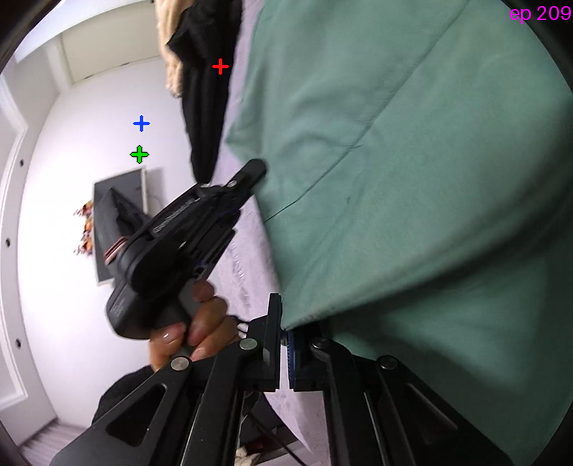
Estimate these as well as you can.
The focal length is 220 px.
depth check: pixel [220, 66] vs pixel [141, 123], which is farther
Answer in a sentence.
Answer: Checking pixel [220, 66] against pixel [141, 123], the farther from the camera turns out to be pixel [141, 123].
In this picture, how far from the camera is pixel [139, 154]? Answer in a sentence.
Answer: The camera's distance to pixel [139, 154] comes out to 135.3 centimeters.
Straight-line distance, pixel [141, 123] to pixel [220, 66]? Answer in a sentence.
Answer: A string stretched from pixel [141, 123] to pixel [220, 66] would measure 178.3 centimeters.
